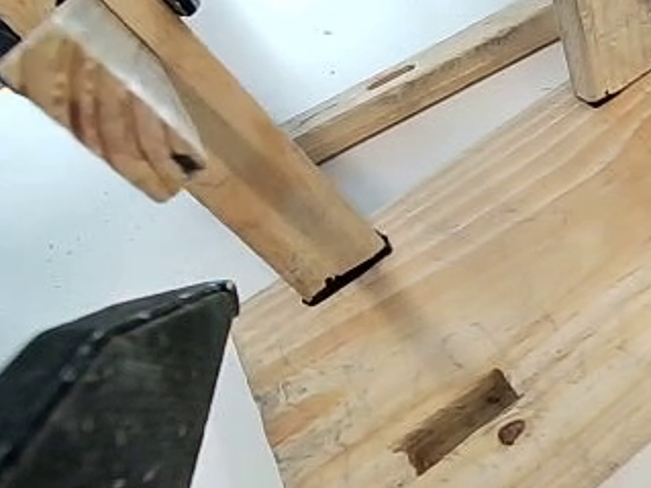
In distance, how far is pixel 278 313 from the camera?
0.235 metres

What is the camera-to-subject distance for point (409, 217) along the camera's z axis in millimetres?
241

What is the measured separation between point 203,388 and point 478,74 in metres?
0.288

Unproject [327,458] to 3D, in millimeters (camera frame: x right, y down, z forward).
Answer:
(1, 60, 174)

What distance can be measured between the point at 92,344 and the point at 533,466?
0.366ft

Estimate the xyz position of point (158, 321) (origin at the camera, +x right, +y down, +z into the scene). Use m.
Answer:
(-0.020, 0.010, 0.083)

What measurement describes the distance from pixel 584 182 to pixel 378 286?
8.1 centimetres

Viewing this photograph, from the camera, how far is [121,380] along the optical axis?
0.073m

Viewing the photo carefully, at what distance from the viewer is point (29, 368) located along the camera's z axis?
0.233ft

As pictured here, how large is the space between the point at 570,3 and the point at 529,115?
0.048 metres

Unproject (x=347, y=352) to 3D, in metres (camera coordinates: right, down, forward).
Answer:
(0.007, 0.035, 0.202)

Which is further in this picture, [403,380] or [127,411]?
[403,380]

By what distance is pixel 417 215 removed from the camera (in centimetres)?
23.9

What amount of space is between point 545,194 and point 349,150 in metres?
0.161

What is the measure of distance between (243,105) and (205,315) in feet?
0.404

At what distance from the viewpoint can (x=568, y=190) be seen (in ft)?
0.677

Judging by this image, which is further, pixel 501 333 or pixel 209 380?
pixel 501 333

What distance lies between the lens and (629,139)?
21.0 cm

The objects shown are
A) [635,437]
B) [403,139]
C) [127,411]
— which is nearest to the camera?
[127,411]

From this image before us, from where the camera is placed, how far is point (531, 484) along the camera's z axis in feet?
0.469

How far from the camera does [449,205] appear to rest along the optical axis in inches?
9.21

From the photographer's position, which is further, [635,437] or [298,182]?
[298,182]

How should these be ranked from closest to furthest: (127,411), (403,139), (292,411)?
(127,411) < (292,411) < (403,139)
